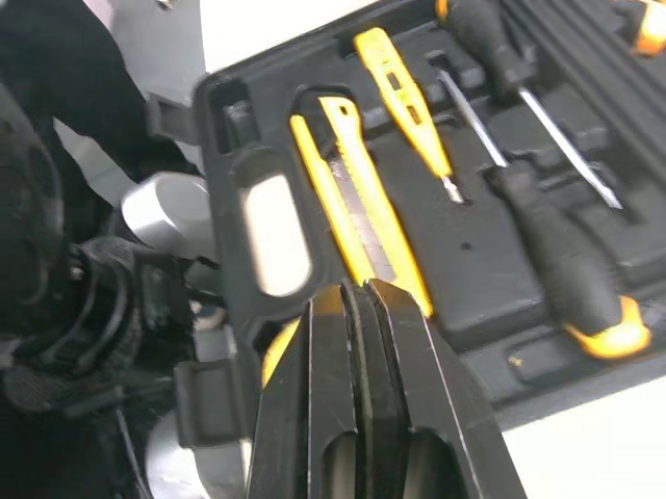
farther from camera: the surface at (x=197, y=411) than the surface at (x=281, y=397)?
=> yes
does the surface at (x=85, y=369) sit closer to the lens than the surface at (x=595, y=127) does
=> no
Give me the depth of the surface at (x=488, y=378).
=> Estimated at 149 mm.
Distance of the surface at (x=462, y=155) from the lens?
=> Somewhere near 190 mm.
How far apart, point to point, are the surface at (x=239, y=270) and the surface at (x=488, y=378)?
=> ~111 mm
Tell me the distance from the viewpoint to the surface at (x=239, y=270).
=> Somewhere near 183 mm.
